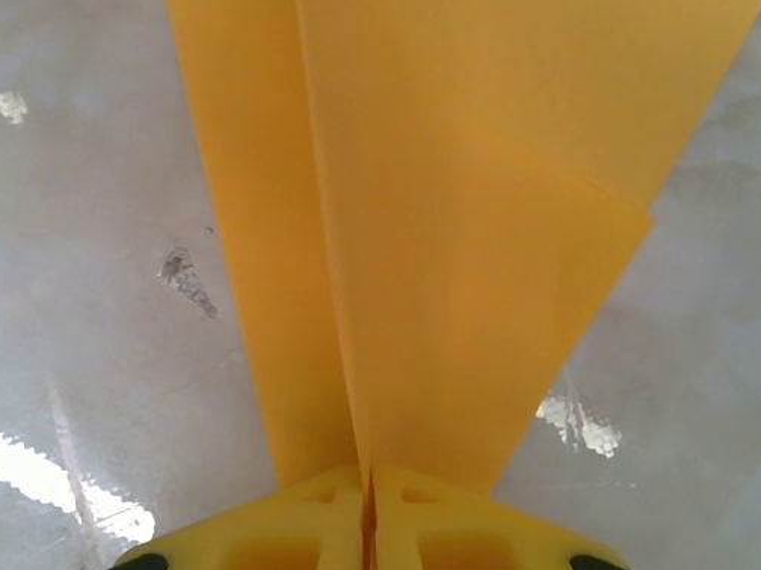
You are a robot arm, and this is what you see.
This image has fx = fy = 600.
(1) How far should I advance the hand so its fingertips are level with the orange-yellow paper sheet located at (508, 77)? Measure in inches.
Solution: approx. 1.3 inches
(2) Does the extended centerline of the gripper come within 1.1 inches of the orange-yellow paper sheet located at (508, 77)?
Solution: no
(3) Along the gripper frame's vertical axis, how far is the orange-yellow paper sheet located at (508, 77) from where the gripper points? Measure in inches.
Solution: up: 2.3 inches
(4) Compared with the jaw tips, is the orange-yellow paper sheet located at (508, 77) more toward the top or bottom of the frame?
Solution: top
